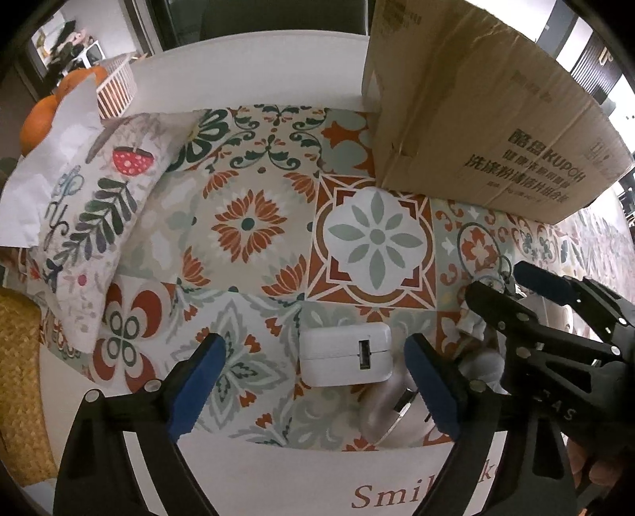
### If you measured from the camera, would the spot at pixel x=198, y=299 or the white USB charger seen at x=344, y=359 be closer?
the white USB charger seen at x=344, y=359

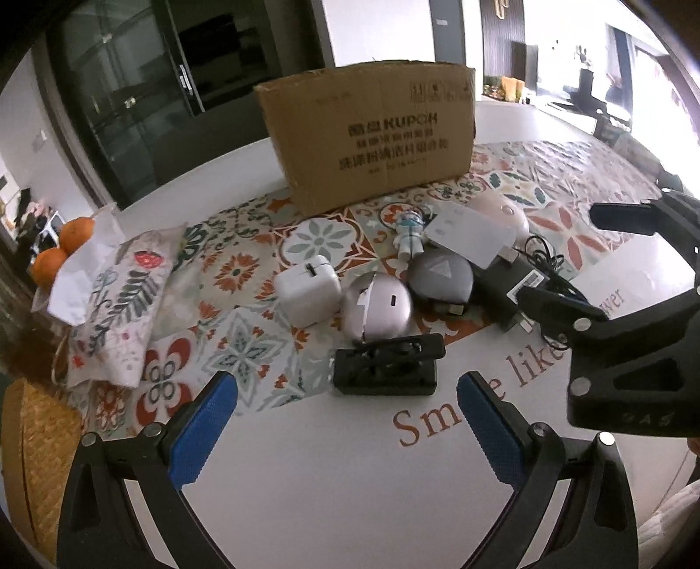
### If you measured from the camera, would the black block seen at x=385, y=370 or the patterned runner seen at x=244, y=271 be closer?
the black block

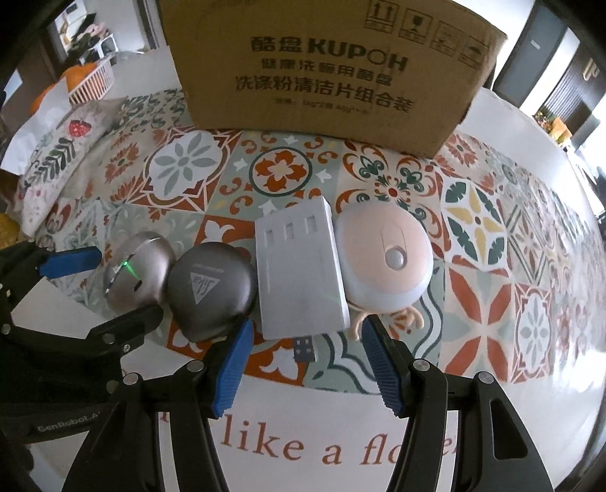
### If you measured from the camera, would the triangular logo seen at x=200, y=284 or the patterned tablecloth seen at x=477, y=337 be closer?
the triangular logo

